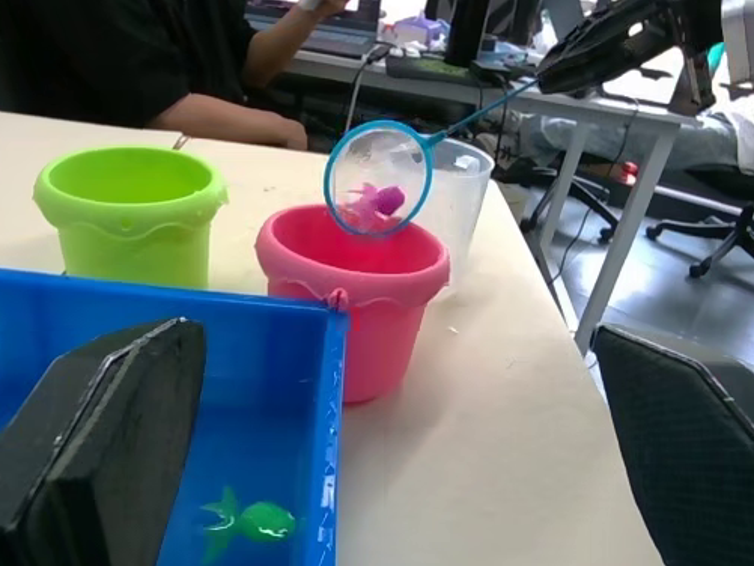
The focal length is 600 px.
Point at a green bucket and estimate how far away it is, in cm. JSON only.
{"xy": [131, 209], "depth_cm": 32.9}
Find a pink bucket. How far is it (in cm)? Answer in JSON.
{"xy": [389, 277], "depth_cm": 31.1}
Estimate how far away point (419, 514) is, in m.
0.290
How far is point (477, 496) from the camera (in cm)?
30.8
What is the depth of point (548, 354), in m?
0.432
